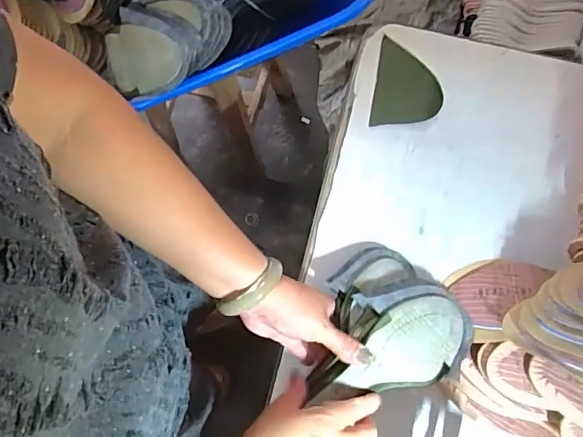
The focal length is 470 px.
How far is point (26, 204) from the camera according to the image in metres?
0.18

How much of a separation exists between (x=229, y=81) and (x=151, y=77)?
0.32 meters

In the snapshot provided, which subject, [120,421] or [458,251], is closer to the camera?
[120,421]

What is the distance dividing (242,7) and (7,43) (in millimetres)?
481

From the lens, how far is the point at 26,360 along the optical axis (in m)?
0.18

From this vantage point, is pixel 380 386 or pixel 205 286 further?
pixel 380 386

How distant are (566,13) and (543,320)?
1.04 meters

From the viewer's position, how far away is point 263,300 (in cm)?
42.4

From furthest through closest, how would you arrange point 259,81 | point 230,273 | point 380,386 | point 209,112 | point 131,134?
point 209,112, point 259,81, point 380,386, point 230,273, point 131,134

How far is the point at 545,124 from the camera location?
1.821 feet

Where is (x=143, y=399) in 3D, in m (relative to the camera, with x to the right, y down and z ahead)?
(-0.092, 0.112, 0.292)

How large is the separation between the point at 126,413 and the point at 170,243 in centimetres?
13.8

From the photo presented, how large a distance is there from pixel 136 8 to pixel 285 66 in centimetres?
89.6

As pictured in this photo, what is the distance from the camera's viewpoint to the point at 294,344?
508 millimetres

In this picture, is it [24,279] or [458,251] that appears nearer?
[24,279]

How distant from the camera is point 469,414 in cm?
50.4

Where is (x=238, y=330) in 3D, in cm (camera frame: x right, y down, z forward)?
(-13.8, 29.2, 122.5)

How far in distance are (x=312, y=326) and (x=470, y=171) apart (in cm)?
27.7

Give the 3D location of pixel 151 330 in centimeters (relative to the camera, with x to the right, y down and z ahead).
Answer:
(-9.9, 7.9, 33.1)

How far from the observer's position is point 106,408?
26.1cm

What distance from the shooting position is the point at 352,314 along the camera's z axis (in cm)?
48.4

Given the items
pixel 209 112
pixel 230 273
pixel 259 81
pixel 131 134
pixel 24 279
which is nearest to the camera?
pixel 24 279

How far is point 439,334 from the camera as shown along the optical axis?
1.565ft
